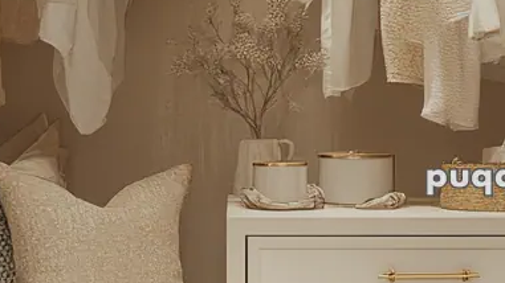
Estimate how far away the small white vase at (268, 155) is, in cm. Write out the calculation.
Edge pixels: (236, 163), (295, 163)
Actual span ≈ 13.8 cm
Span in the image = 295 - 236 = 59 px
Focal length ≈ 1770 px
Distance from the camera = focal length × actual span / span in the image = 1770 × 13.8 / 59 = 414.0 cm
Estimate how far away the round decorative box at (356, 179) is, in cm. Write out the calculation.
Edge pixels: (318, 179), (394, 179)
Actual span ≈ 17.1 cm
Span in the image = 394 - 318 = 76 px
Distance from the camera = focal length × actual span / span in the image = 1770 × 17.1 / 76 = 398.3 cm
